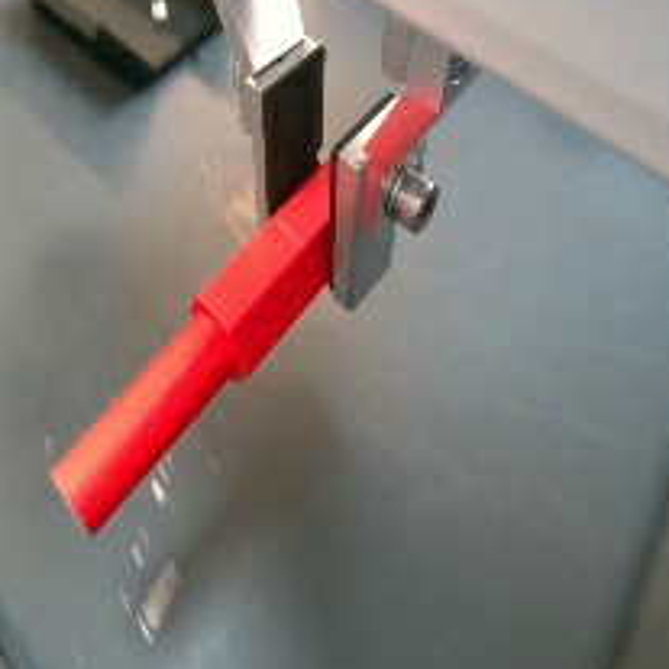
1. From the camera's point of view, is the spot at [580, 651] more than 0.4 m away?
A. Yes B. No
B
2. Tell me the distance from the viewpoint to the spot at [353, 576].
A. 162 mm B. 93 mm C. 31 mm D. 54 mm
A
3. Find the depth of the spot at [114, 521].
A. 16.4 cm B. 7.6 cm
A
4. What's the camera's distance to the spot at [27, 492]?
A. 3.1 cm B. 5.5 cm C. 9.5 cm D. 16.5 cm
D
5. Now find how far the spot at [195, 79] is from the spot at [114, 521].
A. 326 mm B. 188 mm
B
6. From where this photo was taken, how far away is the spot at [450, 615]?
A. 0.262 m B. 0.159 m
B
